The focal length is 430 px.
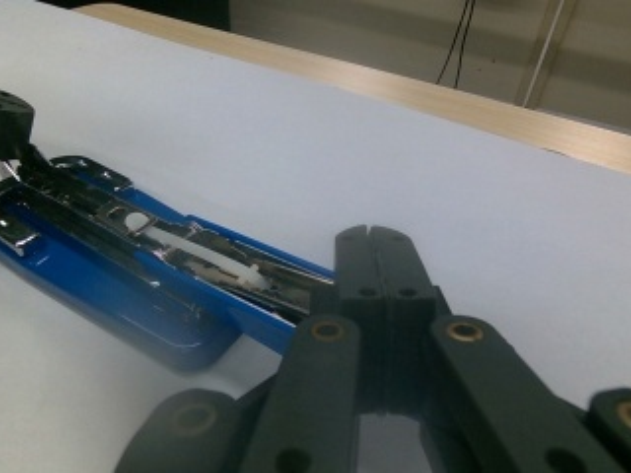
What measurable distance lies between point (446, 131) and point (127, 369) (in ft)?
0.72

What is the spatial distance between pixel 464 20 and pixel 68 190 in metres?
1.26

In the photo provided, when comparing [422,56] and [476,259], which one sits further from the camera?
[422,56]

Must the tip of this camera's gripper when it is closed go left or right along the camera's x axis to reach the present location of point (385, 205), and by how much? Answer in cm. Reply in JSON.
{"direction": "right", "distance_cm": 2.2}

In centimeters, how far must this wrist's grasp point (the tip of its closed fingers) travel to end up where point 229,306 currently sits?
4.4

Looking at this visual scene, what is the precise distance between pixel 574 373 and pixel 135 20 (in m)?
0.52

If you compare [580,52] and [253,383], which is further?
[580,52]

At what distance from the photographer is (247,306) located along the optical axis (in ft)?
0.40

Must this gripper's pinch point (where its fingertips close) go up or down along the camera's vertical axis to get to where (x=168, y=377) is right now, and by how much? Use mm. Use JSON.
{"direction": "down", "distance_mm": 40}

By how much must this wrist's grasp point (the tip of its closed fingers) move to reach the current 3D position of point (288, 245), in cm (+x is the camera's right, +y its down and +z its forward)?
(-2.4, -0.2, 7.6)

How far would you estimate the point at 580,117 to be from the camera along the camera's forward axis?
1203 mm

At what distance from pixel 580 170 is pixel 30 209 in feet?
0.89

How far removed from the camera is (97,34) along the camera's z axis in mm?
380

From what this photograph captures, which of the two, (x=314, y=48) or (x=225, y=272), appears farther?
(x=314, y=48)

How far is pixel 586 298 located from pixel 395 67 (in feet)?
4.24

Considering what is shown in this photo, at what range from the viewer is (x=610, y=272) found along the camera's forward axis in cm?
17.7

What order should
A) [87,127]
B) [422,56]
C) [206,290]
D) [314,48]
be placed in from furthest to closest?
1. [314,48]
2. [422,56]
3. [87,127]
4. [206,290]

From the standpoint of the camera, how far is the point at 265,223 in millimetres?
198

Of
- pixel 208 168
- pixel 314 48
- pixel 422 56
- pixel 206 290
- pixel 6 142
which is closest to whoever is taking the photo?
pixel 206 290

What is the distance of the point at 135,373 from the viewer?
14.2 centimetres

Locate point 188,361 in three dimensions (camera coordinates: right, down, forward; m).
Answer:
(-0.041, 0.040, 0.140)

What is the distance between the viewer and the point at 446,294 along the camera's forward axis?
0.17m

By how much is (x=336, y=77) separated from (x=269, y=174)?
0.19 metres

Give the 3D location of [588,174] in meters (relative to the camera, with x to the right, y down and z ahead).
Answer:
(0.153, -0.035, 0.233)

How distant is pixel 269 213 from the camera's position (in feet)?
0.67

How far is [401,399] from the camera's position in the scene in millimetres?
77

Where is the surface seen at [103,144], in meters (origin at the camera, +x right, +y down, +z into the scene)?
(-0.120, -0.052, 0.246)
